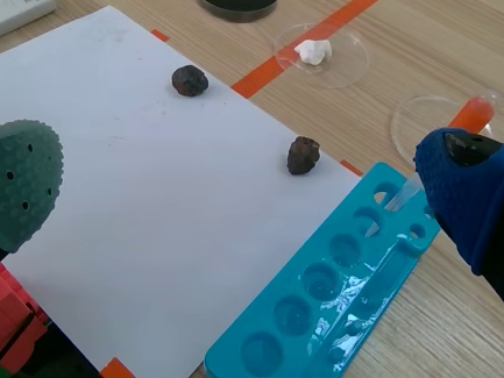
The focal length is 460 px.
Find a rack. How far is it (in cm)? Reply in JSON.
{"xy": [323, 308], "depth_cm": 21.3}
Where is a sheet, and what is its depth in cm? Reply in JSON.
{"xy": [123, 159], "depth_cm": 33.5}
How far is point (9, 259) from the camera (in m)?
0.278
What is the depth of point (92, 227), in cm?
29.9
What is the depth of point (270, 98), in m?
0.393
